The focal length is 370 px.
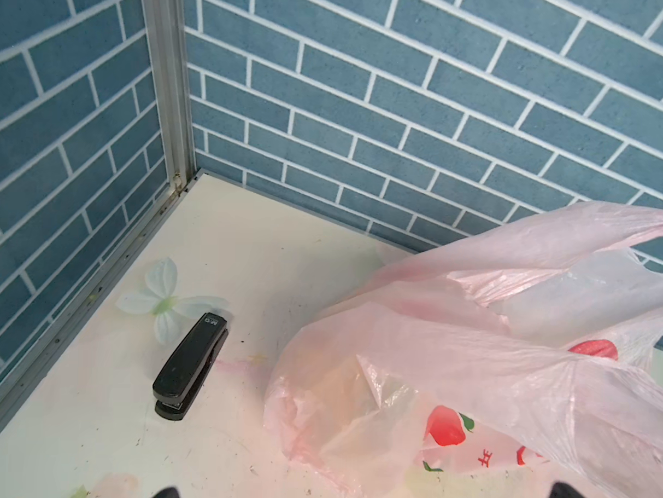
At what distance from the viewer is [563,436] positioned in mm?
165

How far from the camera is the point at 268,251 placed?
538 mm

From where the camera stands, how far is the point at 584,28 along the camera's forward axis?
0.38 metres

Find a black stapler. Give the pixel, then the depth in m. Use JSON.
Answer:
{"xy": [191, 368], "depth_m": 0.366}

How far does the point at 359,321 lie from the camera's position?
0.28 m

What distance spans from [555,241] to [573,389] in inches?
6.74

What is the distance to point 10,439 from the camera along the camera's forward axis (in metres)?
0.34

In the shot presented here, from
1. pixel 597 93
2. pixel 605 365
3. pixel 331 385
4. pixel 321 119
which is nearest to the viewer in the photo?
pixel 605 365

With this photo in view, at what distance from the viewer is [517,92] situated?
43.9cm

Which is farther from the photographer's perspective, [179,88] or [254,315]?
[179,88]

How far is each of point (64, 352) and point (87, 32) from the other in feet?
0.98

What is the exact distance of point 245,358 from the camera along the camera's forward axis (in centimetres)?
43.0

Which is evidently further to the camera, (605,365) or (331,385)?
(331,385)

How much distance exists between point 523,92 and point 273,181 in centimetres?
38.3

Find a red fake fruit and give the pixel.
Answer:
(591, 348)

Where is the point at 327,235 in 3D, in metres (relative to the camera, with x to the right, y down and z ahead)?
(-0.004, -0.016, 0.585)

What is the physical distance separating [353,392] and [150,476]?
0.719 ft

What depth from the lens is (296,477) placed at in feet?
1.18

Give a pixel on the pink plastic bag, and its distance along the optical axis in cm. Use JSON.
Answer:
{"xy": [504, 384], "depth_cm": 18.7}

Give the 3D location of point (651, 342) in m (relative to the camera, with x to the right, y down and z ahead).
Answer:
(0.290, 0.079, 0.302)
